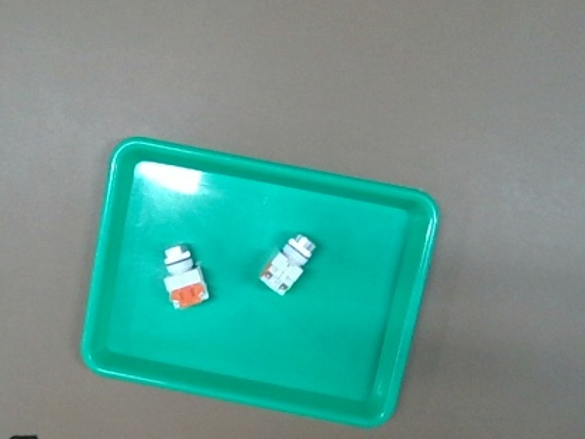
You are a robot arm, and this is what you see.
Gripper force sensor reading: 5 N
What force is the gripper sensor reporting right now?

5 N

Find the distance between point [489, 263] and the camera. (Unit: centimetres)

59.8 cm

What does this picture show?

It shows two small white and orange components lying in a green plastic tray on a plain brownish-grey surface.

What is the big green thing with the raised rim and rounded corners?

It is a shallow plastic tray.

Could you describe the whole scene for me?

A green rectangular tray sits slightly tilted on a plain brownish-grey surface. Inside it are two small white parts with orange sections, lying apart from each other. A bright patch of light reflects off the tray near its upper left corner.

